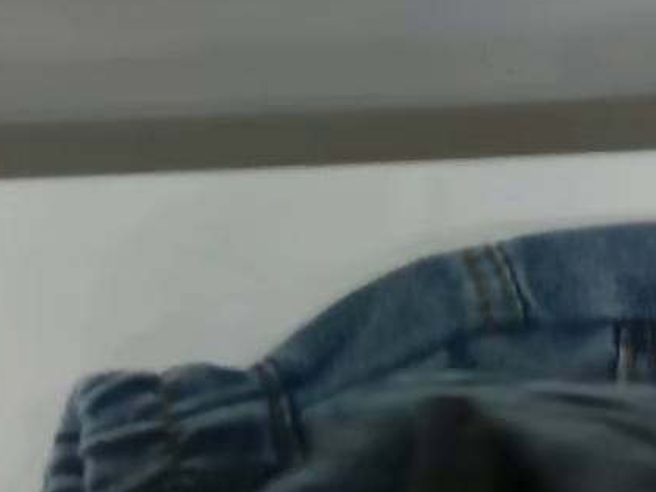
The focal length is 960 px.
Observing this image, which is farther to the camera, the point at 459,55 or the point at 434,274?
the point at 459,55

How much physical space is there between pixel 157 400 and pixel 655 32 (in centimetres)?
18.3

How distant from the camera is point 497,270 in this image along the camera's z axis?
0.216 meters

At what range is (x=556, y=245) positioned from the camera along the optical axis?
0.730ft

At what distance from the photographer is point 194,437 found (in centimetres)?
19.8

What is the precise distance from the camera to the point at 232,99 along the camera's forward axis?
0.861ft

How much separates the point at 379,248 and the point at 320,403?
4.4cm

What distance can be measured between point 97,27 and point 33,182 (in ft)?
0.188

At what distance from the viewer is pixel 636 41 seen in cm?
28.6

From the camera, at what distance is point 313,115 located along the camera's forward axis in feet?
0.862

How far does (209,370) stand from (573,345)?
8.0 centimetres

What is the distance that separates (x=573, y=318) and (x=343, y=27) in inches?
4.32

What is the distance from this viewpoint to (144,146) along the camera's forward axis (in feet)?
0.817

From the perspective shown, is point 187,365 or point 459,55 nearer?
point 187,365

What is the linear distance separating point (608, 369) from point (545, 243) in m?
0.033

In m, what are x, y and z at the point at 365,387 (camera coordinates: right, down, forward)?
(0.008, 0.030, 0.202)

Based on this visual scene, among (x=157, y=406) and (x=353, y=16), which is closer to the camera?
(x=157, y=406)

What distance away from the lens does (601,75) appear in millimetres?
280

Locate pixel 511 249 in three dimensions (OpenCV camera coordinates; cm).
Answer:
(4.3, 0.1, 22.3)

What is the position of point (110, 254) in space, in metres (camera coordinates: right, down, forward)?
(-0.050, 0.002, 0.218)

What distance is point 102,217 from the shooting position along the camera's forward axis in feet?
0.727
